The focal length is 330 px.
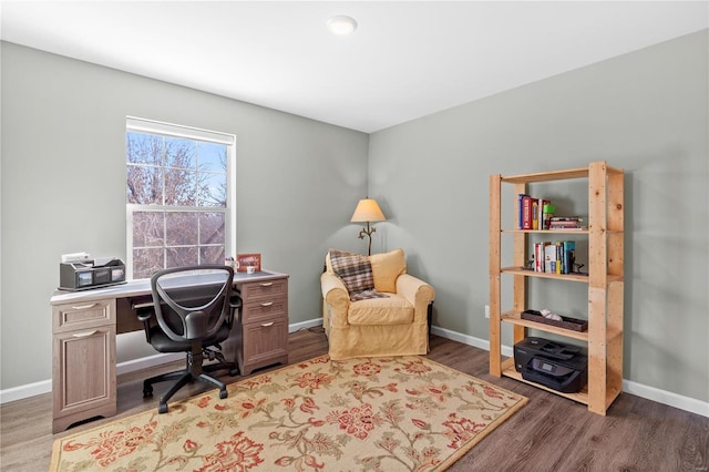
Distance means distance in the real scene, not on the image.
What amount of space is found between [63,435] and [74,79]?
7.98 ft

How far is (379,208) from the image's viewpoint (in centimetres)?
404

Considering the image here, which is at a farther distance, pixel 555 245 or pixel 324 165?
pixel 324 165

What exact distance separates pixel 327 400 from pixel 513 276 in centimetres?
192

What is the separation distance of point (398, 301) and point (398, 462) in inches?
57.4

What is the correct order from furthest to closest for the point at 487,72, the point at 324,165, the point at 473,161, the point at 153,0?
the point at 324,165, the point at 473,161, the point at 487,72, the point at 153,0

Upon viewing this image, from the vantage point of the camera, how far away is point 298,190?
381 centimetres

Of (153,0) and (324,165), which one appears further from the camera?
(324,165)

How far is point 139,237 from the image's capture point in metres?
2.88

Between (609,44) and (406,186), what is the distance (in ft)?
7.03

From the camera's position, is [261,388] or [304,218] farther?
[304,218]

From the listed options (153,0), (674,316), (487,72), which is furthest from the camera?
(487,72)

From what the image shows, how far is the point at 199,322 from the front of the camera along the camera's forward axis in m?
2.19

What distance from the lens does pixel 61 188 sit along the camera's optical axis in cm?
247

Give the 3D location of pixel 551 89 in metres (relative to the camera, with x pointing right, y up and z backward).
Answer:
(1.65, 1.23, -2.81)

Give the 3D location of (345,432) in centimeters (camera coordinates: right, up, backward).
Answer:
(-5, -115, -195)

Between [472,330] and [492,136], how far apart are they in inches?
75.4

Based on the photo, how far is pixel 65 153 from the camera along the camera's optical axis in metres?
2.47

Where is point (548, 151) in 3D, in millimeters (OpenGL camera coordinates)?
(1647, 718, -2836)

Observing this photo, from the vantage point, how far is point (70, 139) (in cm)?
249

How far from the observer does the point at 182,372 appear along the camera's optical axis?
2457 millimetres

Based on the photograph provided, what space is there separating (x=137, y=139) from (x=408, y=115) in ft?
8.78

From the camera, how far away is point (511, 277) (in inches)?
121
